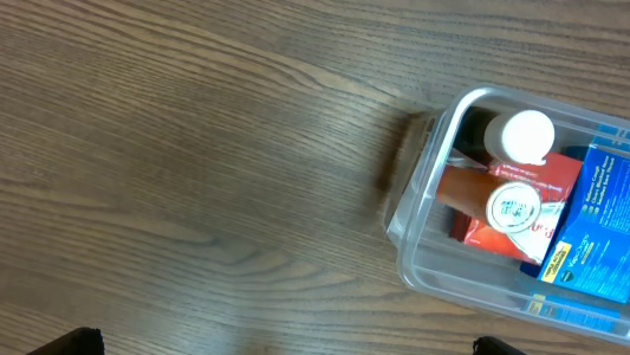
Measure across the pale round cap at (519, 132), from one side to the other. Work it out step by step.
Actual span ≈ 2.8 cm
Opposite edges: (517, 162), (521, 111)
Apparent span = sqrt((521 - 517)^2 + (162 - 111)^2) = 51 px
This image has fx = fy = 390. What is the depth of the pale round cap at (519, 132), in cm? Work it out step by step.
Depth = focal length * actual span / apparent span = 390 * 2.8 / 51 = 21.4 cm
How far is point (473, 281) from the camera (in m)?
0.289
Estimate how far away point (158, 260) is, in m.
0.346
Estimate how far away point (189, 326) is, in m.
0.359
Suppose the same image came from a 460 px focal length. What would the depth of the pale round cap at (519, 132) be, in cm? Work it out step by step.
Depth = focal length * actual span / apparent span = 460 * 2.8 / 51 = 25.3 cm
